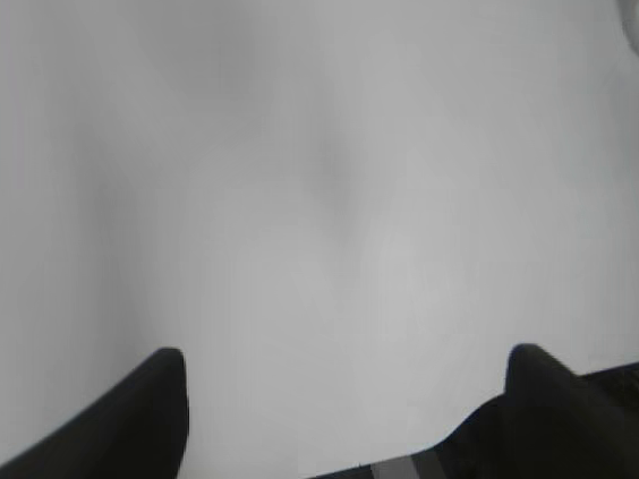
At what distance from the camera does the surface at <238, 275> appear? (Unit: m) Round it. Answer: 0.35 metres
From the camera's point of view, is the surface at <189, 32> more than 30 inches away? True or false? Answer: false
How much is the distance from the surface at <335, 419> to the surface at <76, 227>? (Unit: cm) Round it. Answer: 20 centimetres
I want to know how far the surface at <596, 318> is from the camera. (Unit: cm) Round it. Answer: 35 centimetres
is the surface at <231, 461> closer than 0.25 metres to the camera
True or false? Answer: false
